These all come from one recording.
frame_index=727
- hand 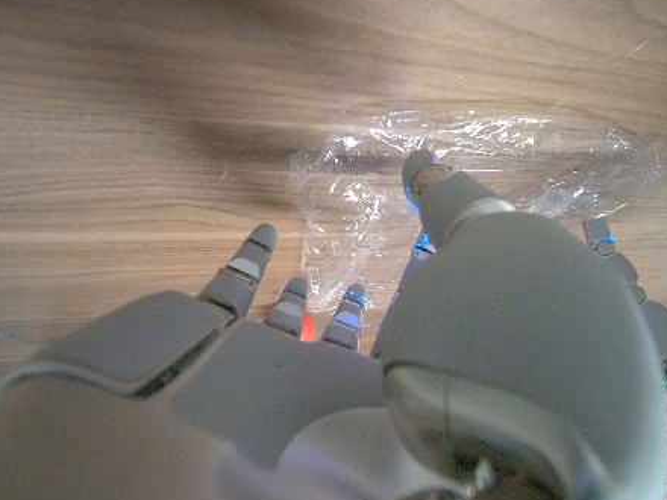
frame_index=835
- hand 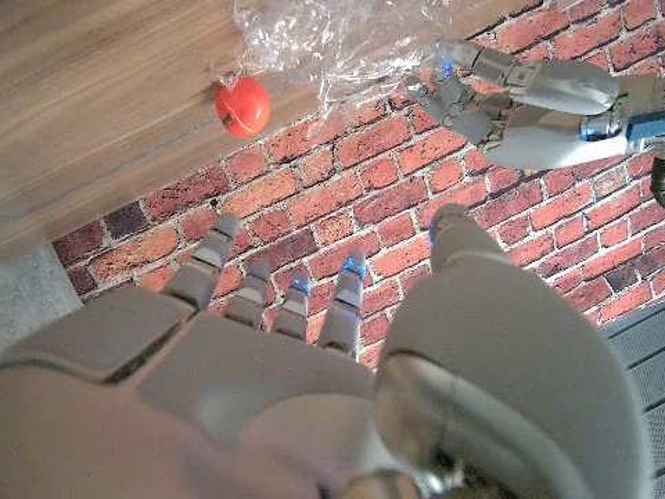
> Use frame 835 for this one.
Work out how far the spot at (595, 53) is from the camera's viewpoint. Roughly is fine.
32 inches
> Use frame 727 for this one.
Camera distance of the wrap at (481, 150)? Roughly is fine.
8 inches
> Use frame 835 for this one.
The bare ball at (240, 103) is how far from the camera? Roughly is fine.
13 inches
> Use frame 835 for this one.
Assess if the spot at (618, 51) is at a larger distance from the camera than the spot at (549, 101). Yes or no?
Yes
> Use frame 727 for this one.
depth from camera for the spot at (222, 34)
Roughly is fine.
6 inches
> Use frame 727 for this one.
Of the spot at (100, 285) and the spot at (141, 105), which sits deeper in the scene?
The spot at (100, 285)
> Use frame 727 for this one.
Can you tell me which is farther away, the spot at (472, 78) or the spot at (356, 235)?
The spot at (356, 235)
